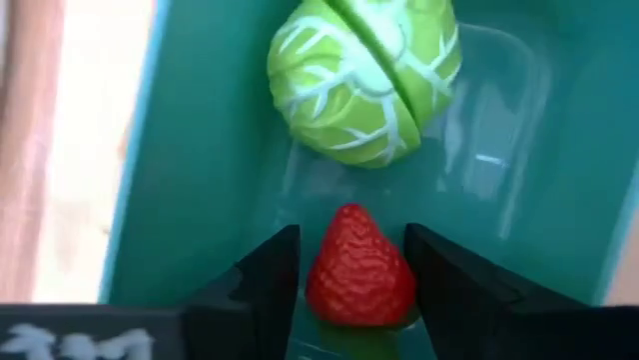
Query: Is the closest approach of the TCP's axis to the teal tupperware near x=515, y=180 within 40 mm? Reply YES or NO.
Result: NO
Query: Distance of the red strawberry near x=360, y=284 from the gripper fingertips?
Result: 2.2 cm away.
